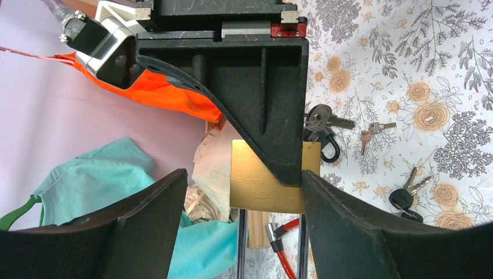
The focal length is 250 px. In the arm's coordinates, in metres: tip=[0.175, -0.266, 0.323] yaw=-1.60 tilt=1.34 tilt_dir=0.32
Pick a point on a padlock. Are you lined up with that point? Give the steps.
Padlock: pixel (256, 183)
Spot straight below the gripper: (442, 195)
Gap right in the picture ≈ -0.004 m
Gap up in the picture ≈ -0.004 m
Picture right, in the arm's axes = (cos(yaw), sin(yaw)) = (cos(-1.60), sin(-1.60)) = (-0.029, -1.000)
Picture up, in the arm's axes = (-sin(yaw), cos(yaw)) = (1.000, -0.029)
Move = gap right × picture right + gap up × picture up = -0.004 × (-0.029, -1.000) + (-0.004) × (1.000, -0.029) = (-0.004, 0.004) m
New position = tip + move = (0.175, -0.266) + (-0.004, 0.004) = (0.171, -0.262) m
Length of the move = √((-0.004)² + 0.004²) = 0.006 m
Lined up (within 0.02 m)? 0.006 < 0.02, so yes
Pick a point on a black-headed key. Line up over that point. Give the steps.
Black-headed key: pixel (404, 197)
Spot straight below the gripper: (442, 195)
Gap right in the picture ≈ -0.041 m
Gap up in the picture ≈ -0.001 m
Picture right, in the arm's axes = (cos(yaw), sin(yaw)) = (cos(-1.60), sin(-1.60)) = (-0.029, -1.000)
Picture up, in the arm's axes = (-sin(yaw), cos(yaw)) = (1.000, -0.029)
Move = gap right × picture right + gap up × picture up = -0.041 × (-0.029, -1.000) + (-0.001) × (1.000, -0.029) = (0.000, 0.041) m
New position = tip + move = (0.175, -0.266) + (0.000, 0.041) = (0.175, -0.225) m
Length of the move = √(0.000² + 0.041²) = 0.041 m
Lined up to begin with (within 0.02 m)? 0.041 ≥ 0.02, so no
